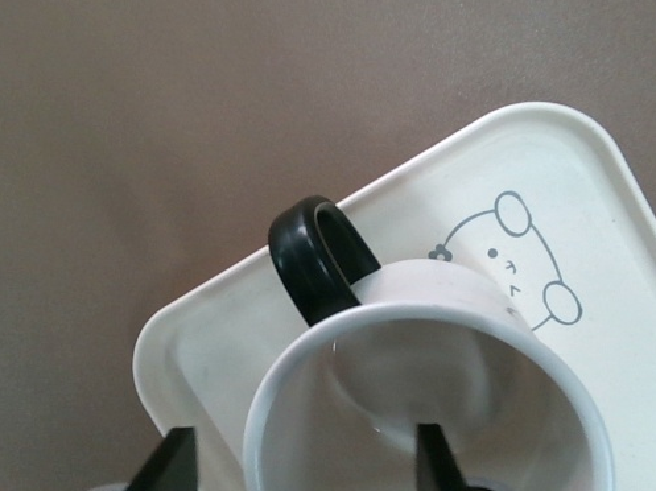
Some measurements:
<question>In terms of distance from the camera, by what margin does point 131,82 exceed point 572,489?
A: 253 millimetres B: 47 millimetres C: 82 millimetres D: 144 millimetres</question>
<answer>C</answer>
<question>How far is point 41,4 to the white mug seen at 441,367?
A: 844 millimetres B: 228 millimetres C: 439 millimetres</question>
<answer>B</answer>
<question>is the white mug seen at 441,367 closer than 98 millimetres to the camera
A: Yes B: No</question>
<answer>B</answer>
